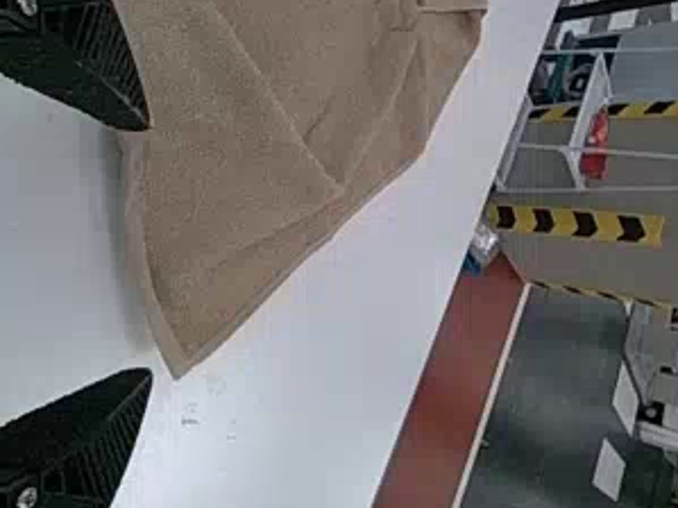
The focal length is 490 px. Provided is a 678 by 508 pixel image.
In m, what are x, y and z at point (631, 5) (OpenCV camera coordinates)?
(1.214, -1.032, 2.001)

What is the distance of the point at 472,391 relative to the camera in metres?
2.754

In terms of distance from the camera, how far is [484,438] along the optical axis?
2.983 metres

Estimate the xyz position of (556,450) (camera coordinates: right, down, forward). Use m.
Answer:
(1.871, 1.687, 4.214)

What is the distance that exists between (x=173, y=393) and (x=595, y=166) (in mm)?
2157

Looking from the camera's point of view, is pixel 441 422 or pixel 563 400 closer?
pixel 441 422

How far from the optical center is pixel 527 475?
3724mm

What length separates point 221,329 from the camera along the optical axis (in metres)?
0.383

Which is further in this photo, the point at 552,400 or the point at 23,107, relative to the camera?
the point at 552,400

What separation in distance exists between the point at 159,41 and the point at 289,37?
120 millimetres

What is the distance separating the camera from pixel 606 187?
2.122 metres

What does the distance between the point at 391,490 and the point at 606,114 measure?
1.941m

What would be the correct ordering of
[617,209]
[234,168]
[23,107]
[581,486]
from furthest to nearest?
[581,486]
[617,209]
[234,168]
[23,107]

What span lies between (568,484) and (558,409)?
3.559 ft

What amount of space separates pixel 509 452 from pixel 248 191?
349.3cm

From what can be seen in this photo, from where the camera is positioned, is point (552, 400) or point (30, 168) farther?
point (552, 400)

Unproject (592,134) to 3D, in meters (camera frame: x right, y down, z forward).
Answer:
(1.109, -0.521, 2.124)

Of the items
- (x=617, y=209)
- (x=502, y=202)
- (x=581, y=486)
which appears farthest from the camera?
(x=581, y=486)

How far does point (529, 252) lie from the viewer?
8.737ft

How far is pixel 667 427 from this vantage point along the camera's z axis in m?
7.607

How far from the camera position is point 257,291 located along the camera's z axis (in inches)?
16.15

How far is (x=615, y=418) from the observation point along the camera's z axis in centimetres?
610.3

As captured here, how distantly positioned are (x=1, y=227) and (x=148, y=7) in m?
0.169
